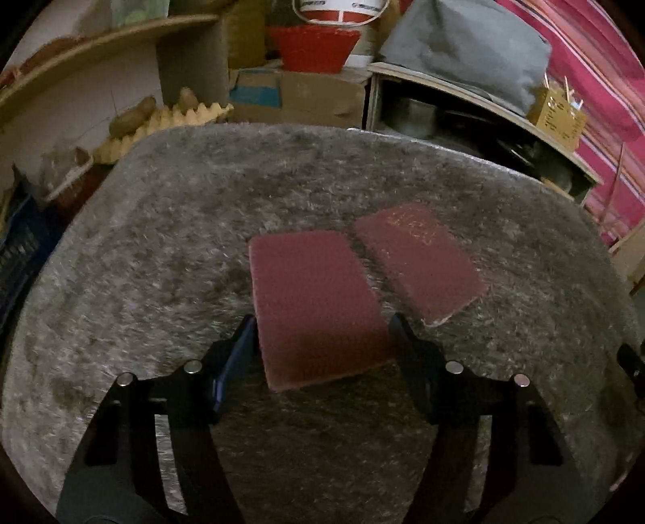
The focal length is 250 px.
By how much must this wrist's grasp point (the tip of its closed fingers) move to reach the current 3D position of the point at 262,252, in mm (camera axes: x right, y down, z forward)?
(-34, -38, 9)

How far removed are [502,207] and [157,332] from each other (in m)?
0.308

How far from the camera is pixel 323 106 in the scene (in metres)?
0.476

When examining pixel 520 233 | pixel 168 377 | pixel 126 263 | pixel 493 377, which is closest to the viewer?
pixel 168 377

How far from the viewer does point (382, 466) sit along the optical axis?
3.19 inches

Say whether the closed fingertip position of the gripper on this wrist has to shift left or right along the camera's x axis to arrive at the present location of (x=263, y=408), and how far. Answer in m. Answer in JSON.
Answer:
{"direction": "left", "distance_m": 0.027}

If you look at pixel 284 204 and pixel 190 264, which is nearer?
pixel 190 264

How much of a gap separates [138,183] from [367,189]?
0.219m

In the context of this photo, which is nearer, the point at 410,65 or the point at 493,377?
the point at 493,377

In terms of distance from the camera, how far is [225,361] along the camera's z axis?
3.08 inches

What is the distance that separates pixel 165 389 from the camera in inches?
2.50

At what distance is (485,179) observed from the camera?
0.751 ft

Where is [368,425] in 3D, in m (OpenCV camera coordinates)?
(0.021, 0.078, 0.094)

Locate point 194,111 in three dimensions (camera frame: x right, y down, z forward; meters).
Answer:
(-0.327, -0.375, 0.498)

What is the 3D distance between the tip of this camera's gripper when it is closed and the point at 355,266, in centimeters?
3.6

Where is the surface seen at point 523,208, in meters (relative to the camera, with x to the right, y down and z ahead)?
(0.227, -0.055, 0.210)

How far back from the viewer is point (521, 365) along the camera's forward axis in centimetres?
10.8

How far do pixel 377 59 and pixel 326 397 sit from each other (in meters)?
0.923

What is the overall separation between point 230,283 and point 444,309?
4.83 inches

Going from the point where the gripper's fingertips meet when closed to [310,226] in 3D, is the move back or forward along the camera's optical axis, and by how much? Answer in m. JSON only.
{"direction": "forward", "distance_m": 0.037}

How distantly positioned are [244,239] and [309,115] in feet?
1.522

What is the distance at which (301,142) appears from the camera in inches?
8.84

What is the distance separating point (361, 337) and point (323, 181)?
0.428ft

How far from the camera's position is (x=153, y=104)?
1.545 ft

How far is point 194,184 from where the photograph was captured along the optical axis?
0.611 feet

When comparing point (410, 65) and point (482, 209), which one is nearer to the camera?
point (482, 209)

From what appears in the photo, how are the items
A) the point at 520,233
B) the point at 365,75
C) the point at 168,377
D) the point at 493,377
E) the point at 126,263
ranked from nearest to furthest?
the point at 168,377, the point at 493,377, the point at 126,263, the point at 520,233, the point at 365,75
